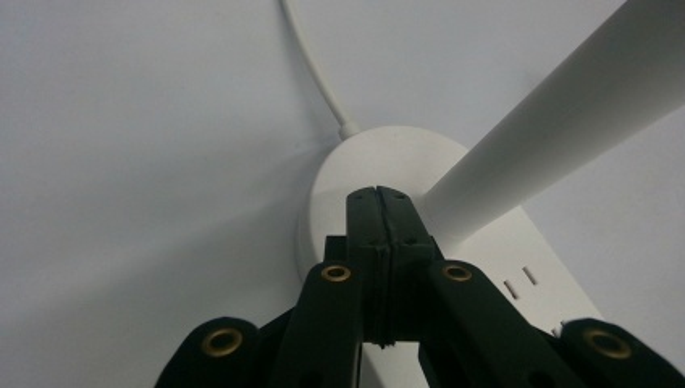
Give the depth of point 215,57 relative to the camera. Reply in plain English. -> 18.7 cm from the camera.
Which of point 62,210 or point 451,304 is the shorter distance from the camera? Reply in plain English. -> Point 451,304 is in front.
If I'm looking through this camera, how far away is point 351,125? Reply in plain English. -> Somewhere near 17.1 cm.
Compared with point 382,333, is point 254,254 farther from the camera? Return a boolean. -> true
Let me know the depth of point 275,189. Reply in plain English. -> Around 16.2 cm.
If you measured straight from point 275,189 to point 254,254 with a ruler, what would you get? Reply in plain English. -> Roughly 3.2 cm.
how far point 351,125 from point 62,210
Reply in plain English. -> My estimate is 12.5 cm.
